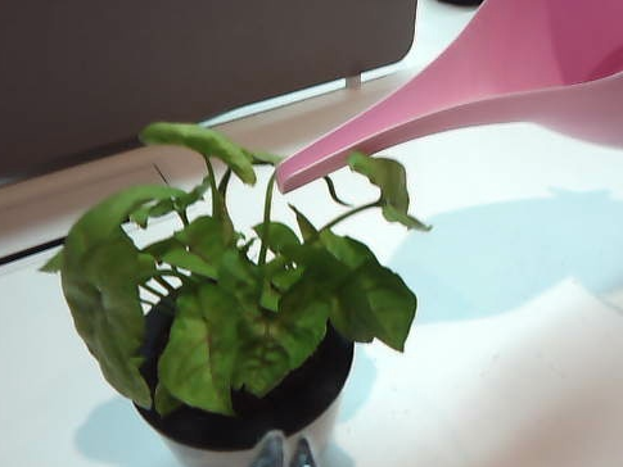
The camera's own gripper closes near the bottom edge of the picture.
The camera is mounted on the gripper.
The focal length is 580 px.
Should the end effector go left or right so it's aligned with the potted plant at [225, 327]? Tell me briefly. Hmm, left.
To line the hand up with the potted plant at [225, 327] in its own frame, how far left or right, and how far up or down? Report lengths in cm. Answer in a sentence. The gripper should go 4.4cm to the left and 8.1cm down.
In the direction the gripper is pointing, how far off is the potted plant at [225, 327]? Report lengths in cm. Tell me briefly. 13.4cm.
